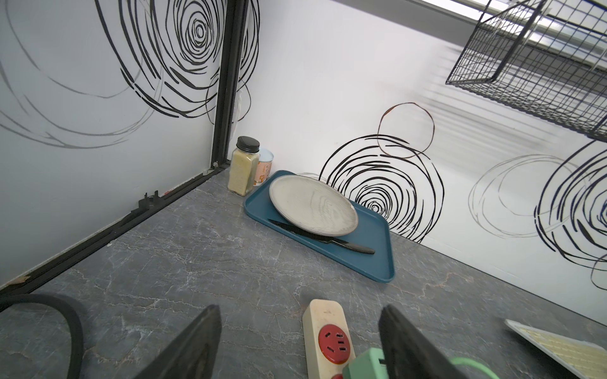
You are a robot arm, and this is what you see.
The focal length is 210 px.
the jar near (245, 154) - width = 1.9 in
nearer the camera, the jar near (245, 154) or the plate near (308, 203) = The jar
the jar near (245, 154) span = 4.3 in
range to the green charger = 7.0 in
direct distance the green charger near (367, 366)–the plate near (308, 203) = 12.7 in
